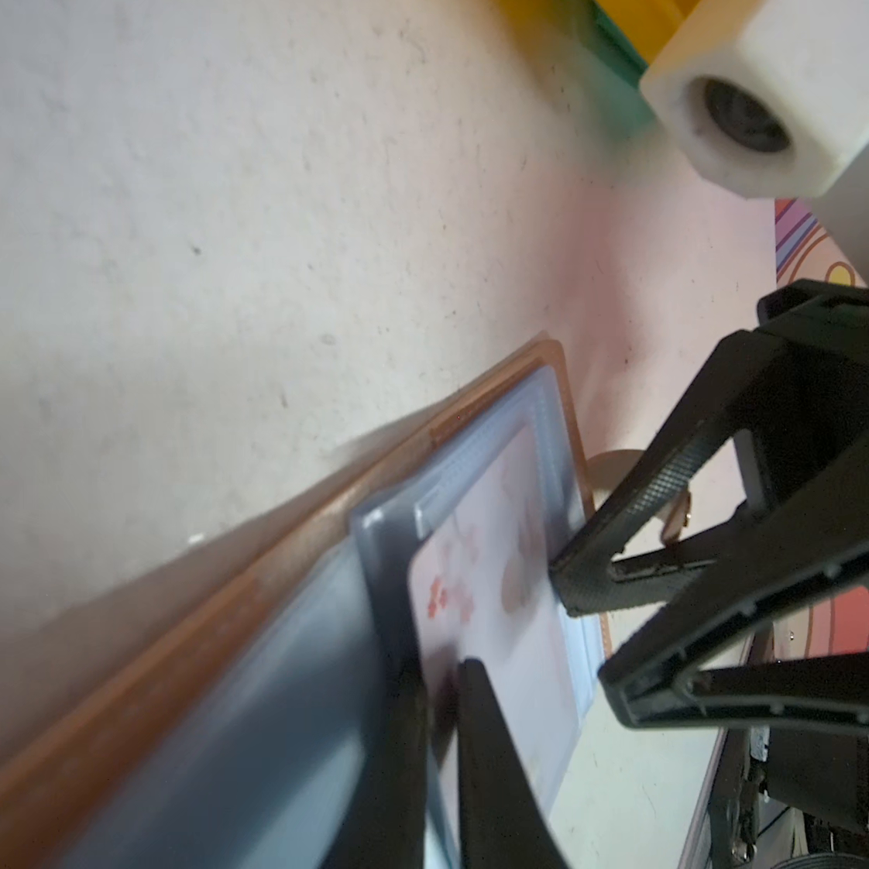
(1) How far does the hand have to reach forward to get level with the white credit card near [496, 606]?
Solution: 2.3 centimeters.
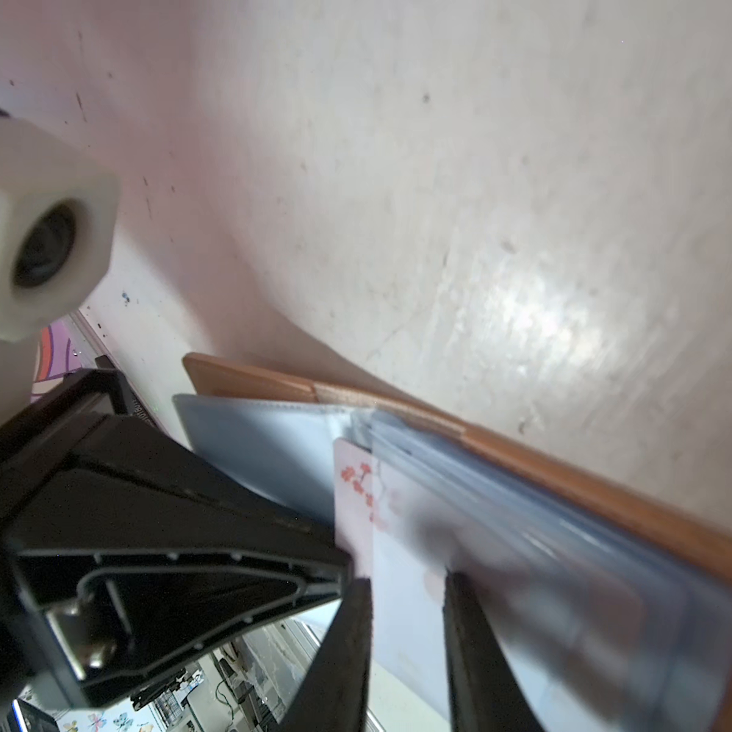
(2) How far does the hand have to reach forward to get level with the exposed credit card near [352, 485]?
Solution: 2.5 centimeters.
